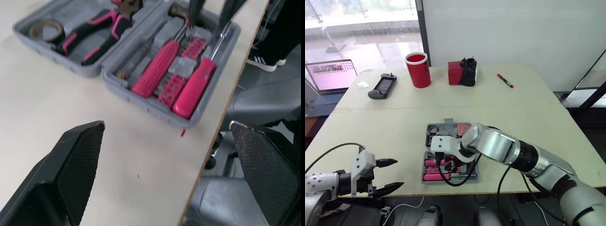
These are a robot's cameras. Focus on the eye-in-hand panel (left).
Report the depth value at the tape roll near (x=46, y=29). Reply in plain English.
Somewhere near 23.6 centimeters.
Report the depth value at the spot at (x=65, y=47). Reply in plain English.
Somewhere near 22.0 centimeters.
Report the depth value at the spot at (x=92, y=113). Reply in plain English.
Somewhere near 19.6 centimeters.
